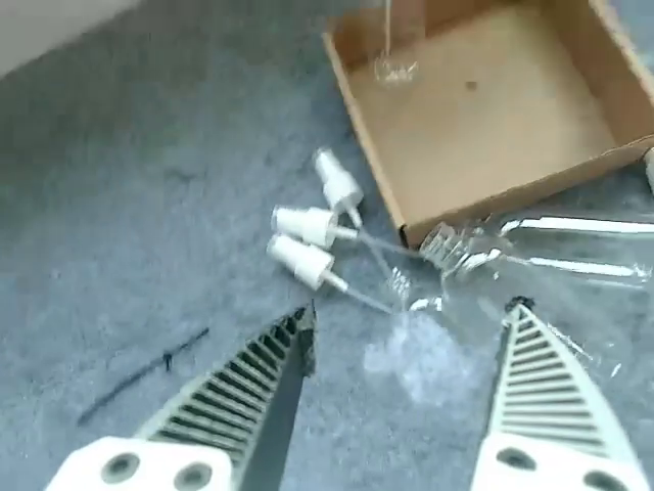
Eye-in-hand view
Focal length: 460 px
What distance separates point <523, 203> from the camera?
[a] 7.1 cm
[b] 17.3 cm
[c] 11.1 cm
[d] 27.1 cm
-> [d]
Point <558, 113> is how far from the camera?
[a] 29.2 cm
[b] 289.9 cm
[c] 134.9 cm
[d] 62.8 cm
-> [a]
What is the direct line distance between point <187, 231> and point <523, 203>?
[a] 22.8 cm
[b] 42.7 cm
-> [a]
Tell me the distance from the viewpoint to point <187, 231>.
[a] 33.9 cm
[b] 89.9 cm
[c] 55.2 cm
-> [a]
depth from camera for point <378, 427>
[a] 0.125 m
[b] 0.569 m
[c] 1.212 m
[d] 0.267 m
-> [d]
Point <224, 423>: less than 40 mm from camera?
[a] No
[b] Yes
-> [a]
